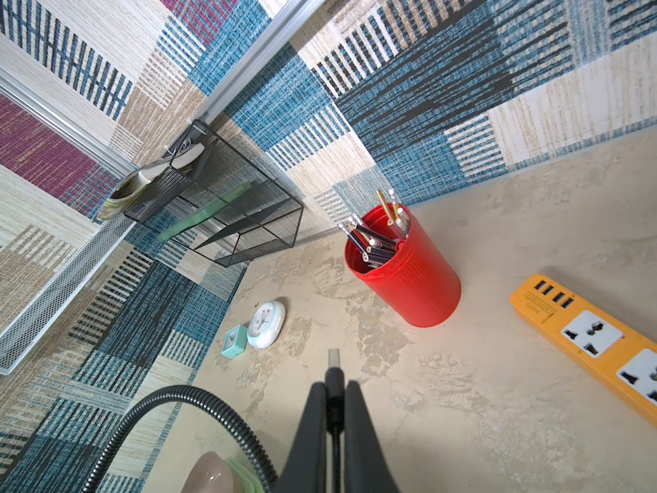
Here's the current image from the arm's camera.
Estimate the camera's range to pixel (164,107). (Unit: centimetres) Format: JSON
Answer: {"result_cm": 60.8}
Which is nearest the camera out of pixel (303,428) and pixel (383,390)? Format: JSON
Answer: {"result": "pixel (303,428)"}
Need to know if pixel (408,433) is further from the camera than pixel (96,199). Format: JSON
Answer: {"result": false}
what is the distance from camera to pixel (302,321) minus the distance to pixel (578,51)
(Unit: centimetres) Format: JSON
Answer: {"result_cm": 28.0}
